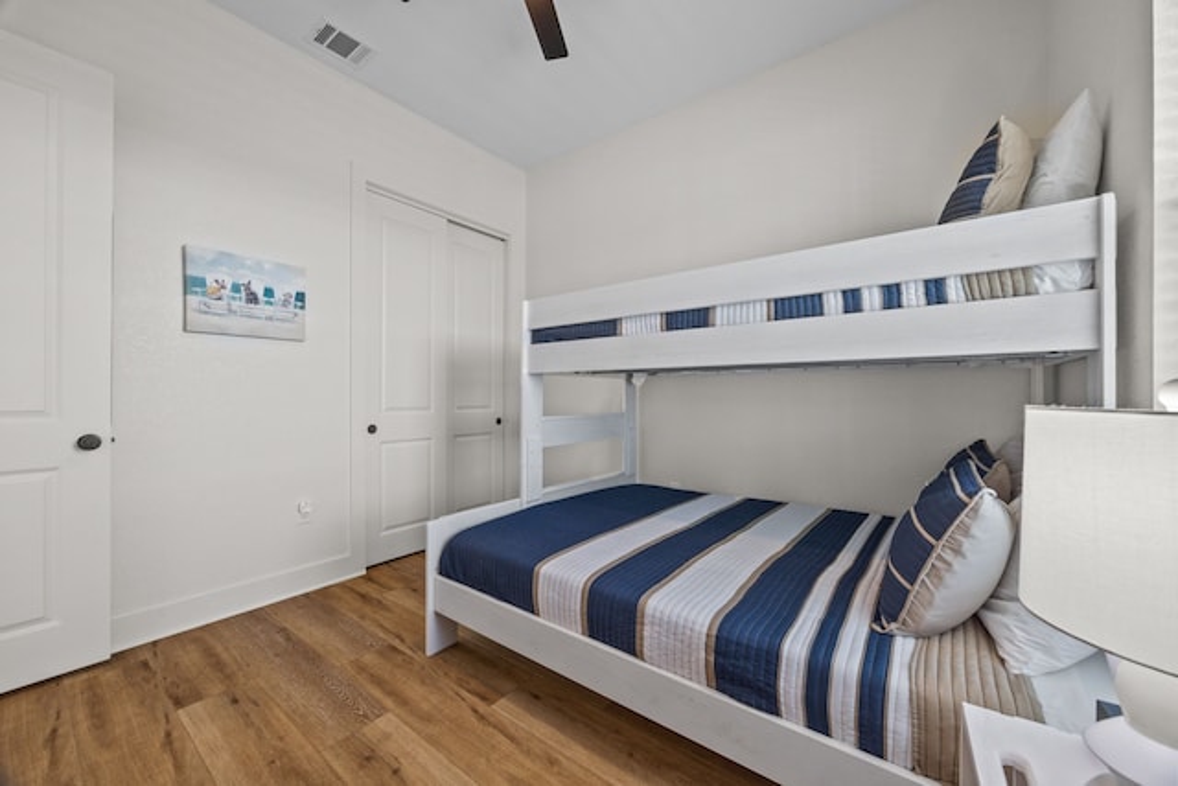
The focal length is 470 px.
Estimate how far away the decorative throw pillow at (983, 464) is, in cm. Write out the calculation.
Endpoints: (946, 462), (1012, 498)
True size ~ 19.6 cm
Apparent size = sqrt((1012 - 946)**2 + (498 - 462)**2) = 75 px
Distance from the camera = focal length * true size / apparent size = 470 * 19.6 / 75 = 122.8 cm
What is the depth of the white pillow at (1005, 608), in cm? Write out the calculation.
Endpoints: (1009, 504), (1086, 659)
True size ~ 33.1 cm
Apparent size = sqrt((1086 - 1009)**2 + (659 - 504)**2) = 173 px
Distance from the camera = focal length * true size / apparent size = 470 * 33.1 / 173 = 89.9 cm
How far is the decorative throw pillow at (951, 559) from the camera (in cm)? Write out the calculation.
Endpoints: (974, 461), (895, 635)
True size ~ 39.0 cm
Apparent size = sqrt((974 - 895)**2 + (635 - 461)**2) = 191 px
Distance from the camera = focal length * true size / apparent size = 470 * 39.0 / 191 = 96.0 cm
